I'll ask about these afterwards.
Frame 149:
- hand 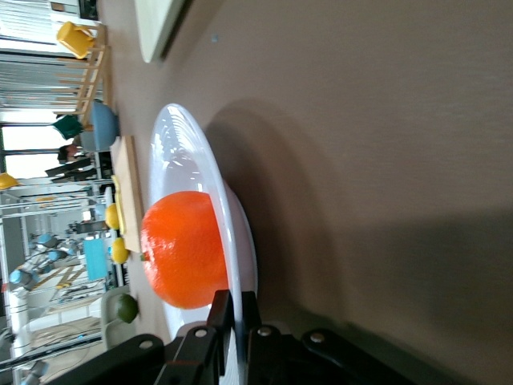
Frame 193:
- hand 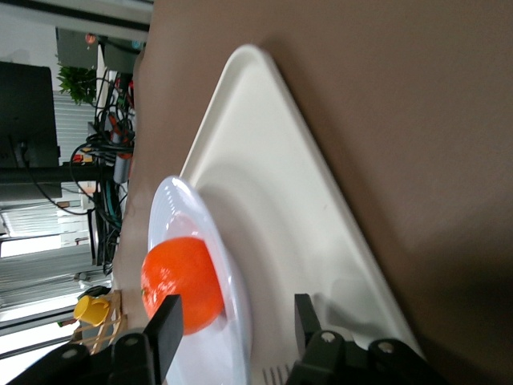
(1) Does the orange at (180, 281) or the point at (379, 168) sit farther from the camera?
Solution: the orange at (180, 281)
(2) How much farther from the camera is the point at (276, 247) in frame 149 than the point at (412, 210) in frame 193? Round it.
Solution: 6 cm
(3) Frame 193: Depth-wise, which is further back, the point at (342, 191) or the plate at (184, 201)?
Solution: the plate at (184, 201)
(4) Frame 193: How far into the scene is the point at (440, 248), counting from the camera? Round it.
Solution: 11 cm
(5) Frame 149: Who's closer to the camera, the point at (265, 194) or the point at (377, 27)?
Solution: the point at (377, 27)
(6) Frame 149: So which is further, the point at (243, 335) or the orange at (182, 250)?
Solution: the orange at (182, 250)
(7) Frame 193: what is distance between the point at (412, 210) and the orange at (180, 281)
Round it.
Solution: 16 cm
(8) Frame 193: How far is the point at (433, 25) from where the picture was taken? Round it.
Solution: 11 cm
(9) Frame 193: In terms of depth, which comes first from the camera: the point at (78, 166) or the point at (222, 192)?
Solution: the point at (222, 192)
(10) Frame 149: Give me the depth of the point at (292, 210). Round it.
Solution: 16 cm
